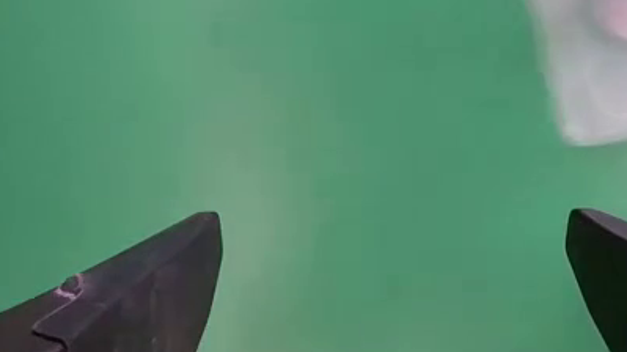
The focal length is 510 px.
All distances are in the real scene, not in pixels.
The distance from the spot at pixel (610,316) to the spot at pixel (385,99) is 23.8 cm.
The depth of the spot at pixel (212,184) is 31.1 cm.
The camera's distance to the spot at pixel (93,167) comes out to 31.2 cm.
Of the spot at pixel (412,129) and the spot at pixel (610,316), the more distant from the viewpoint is the spot at pixel (412,129).
